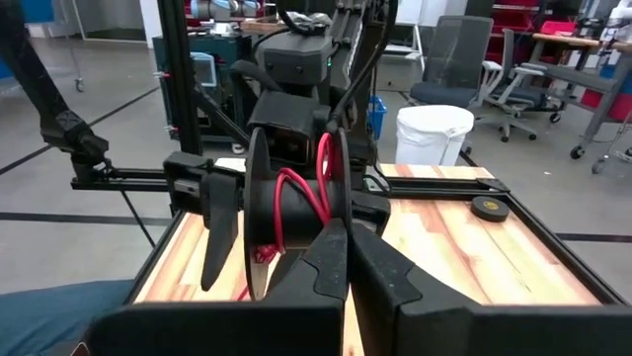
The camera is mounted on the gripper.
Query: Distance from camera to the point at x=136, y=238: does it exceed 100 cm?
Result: Yes
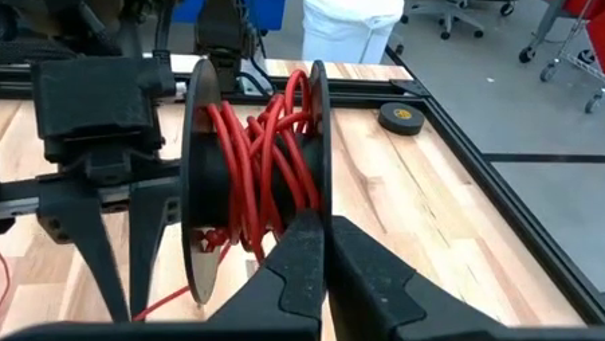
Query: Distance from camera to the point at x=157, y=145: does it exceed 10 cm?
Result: Yes
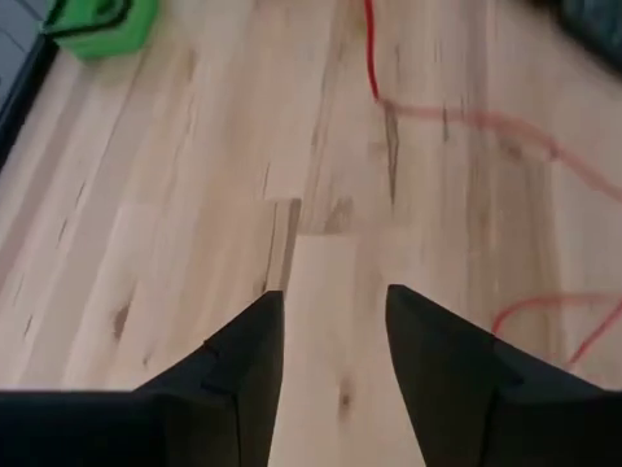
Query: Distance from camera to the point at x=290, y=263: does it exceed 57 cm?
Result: No
